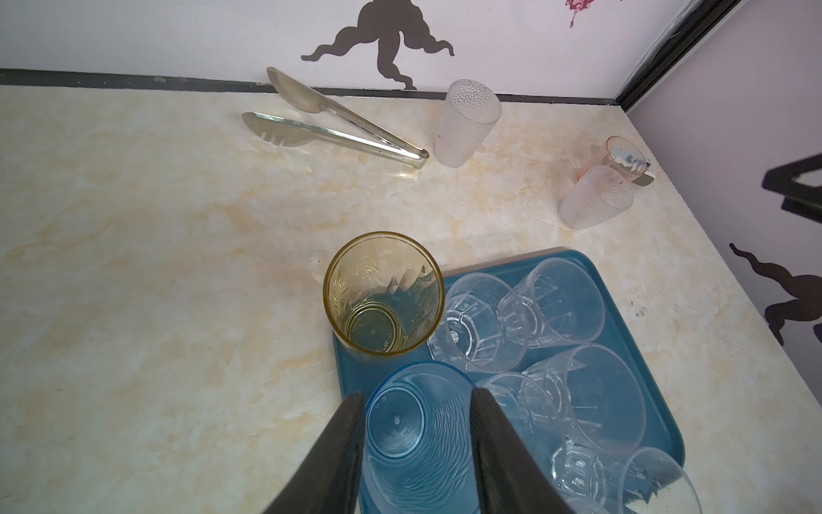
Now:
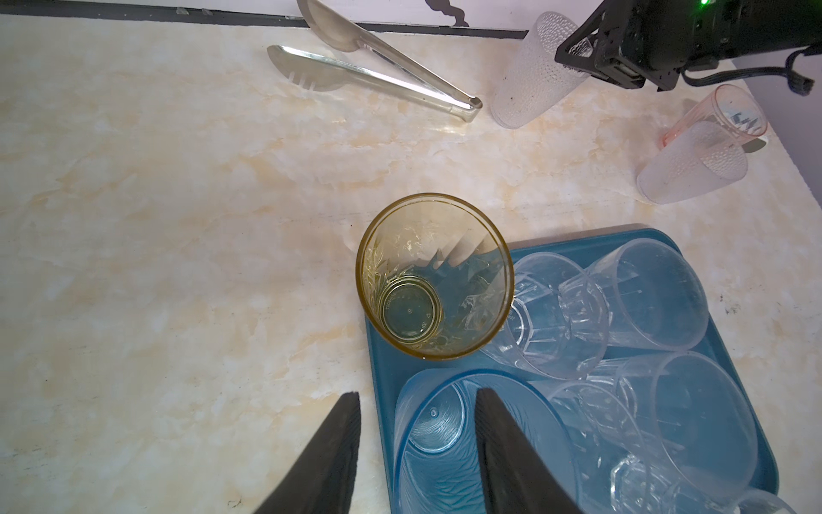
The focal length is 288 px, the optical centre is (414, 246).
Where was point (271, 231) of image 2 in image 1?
[245, 270]
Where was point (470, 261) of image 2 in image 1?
[416, 285]
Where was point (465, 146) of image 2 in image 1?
[416, 189]
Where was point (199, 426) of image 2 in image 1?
[177, 456]
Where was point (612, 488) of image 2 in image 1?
[553, 473]
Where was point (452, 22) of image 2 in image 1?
[403, 86]
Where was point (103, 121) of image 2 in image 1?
[83, 178]
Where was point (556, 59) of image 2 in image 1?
moved
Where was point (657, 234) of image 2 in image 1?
[576, 254]
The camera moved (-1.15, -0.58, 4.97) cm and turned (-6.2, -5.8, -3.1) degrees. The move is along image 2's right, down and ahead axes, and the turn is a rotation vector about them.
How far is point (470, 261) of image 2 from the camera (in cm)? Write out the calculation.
In image 1: (416, 285)
Lens distortion: small
With the camera's turn undone = (416, 285) rotated by (6.2, 5.8, 3.1) degrees = (444, 255)
Parallax in x = 444 - 470 = -26 px
Pixels from centre = 444 - 414 = 30 px
Depth = (focal length × move right - pixels from centre × move ahead) / parallax = (288 × (-1.15) - 30 × 4.97) / (-26) = (-331.2 - 149.1) / (-26) = -480.3 / (-26) = 18.5 cm
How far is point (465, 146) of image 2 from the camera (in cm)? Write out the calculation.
In image 1: (416, 189)
Lens distortion: small
With the camera's turn undone = (416, 189) rotated by (6.2, 5.8, 3.1) degrees = (450, 156)
Parallax in x = 450 - 465 = -15 px
Pixels from centre = 450 - 414 = 36 px
Depth = (focal length × move right - pixels from centre × move ahead) / parallax = (288 × (-1.15) - 36 × 4.97) / (-15) = (-331.2 - 178.92) / (-15) = -510.12 / (-15) = 34.0 cm
